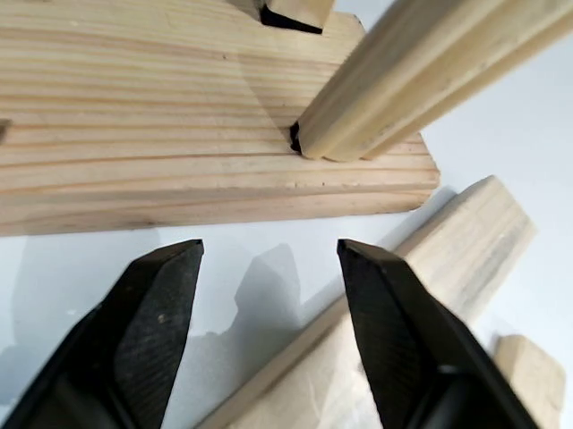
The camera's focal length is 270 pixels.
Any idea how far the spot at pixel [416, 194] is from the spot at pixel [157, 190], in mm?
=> 129 mm
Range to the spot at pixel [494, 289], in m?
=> 0.132 m
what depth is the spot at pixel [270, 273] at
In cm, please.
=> 12.0 cm
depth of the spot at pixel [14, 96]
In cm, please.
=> 10.1 cm
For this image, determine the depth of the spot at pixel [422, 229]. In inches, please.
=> 5.9 in
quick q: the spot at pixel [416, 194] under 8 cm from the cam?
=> No
